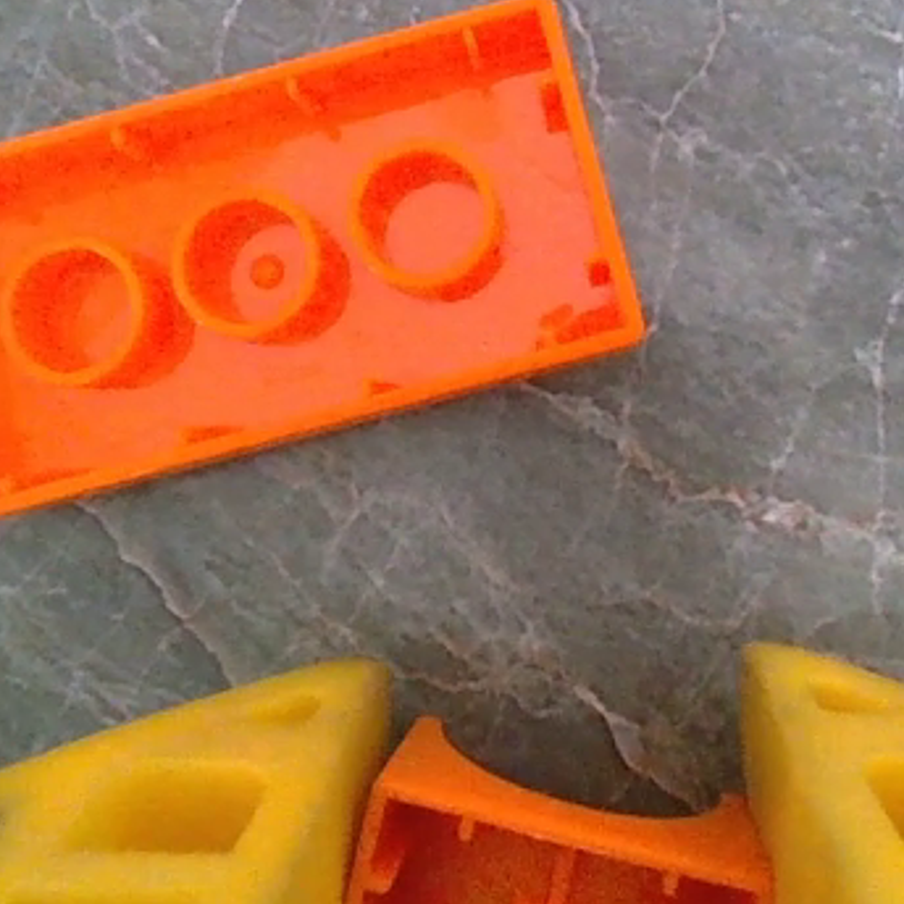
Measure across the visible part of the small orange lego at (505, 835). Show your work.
True span ≈ 3.3 cm
Edge pixels: (361, 835), (755, 835)
Span in the image = 755 − 361 = 394 px
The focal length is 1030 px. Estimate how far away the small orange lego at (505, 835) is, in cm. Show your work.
Distance from the camera = focal length × true span ÷ span in the image = 1030 × 3.3 ÷ 394 = 8.6 cm
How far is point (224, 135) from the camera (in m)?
0.10
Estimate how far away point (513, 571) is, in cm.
9.8
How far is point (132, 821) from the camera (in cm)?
7.2
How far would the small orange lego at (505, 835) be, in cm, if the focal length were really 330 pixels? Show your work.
Distance from the camera = focal length × true span ÷ span in the image = 330 × 3.3 ÷ 394 = 2.8 cm
